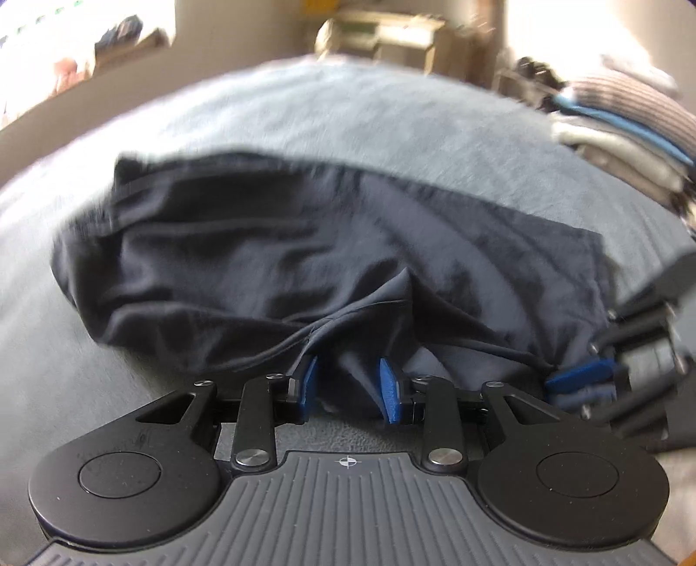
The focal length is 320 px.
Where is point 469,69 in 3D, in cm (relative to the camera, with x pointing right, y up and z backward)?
(63.4, 115.2, -135.3)

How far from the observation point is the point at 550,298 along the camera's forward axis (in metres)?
0.220

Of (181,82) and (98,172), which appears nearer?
(98,172)

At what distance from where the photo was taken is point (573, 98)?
0.396 meters

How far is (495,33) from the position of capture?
3.851 ft

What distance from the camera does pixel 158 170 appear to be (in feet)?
0.810

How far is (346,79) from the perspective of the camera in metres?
0.650

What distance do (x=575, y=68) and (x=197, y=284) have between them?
1.822m

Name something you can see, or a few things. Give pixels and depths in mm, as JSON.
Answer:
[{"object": "pale wooden desk", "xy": [391, 31], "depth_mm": 1169}, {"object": "bed", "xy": [357, 126], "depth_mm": 437}]

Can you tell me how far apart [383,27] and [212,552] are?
5.629ft

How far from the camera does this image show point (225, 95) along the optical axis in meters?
0.590

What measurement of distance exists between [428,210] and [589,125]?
44.9 centimetres

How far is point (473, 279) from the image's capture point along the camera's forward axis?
0.224 metres

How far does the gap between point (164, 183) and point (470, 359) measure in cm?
26.1

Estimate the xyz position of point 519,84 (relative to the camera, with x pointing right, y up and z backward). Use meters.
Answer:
(0.849, 1.009, -1.227)

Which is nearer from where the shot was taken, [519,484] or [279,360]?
[519,484]

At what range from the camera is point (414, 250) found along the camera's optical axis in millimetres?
240

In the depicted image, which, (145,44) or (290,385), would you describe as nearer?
(290,385)
